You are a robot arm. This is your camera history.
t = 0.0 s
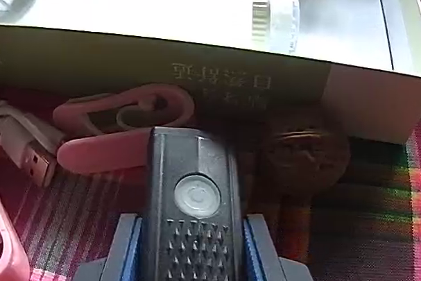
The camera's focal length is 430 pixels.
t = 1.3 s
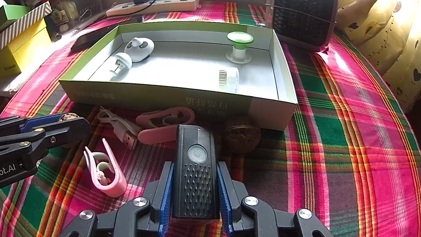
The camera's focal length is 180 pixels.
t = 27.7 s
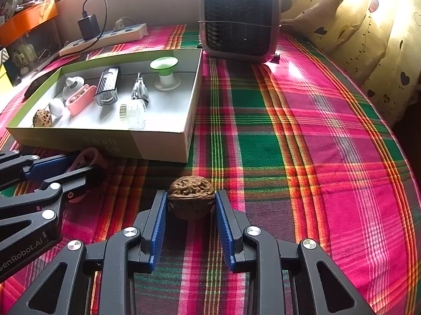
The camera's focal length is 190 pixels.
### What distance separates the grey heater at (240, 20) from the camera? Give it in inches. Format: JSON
{"answer_in": 7.9}

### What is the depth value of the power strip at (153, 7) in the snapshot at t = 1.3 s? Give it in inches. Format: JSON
{"answer_in": 14.9}

